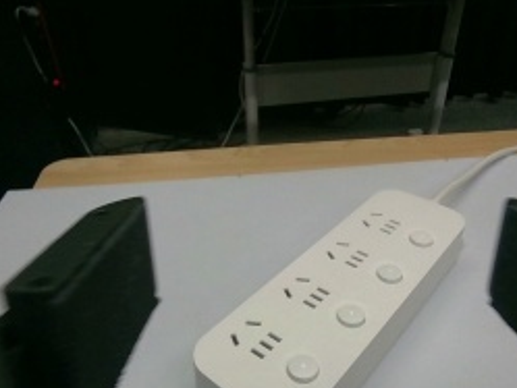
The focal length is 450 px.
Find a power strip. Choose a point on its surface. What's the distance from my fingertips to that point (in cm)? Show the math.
Where the fingertips would meet: at (331, 253), depth: about 11.2 cm
Power strip: at (289, 355), depth: about 21.7 cm
Forward = object depth - fingertip depth = 21.7 - 11.2 = 10.5 cm
Right of the fingertips: about -1.0 cm
Down from the fingertips: about 5.1 cm
Distance = sqrt(forward^2 + right^2 + down^2) = sqrt(10.5^2 + (-1.0)^2 + 5.1^2) = 11.7 cm
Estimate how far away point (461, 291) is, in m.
0.298
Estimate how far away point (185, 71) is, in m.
1.860
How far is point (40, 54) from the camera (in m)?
1.707
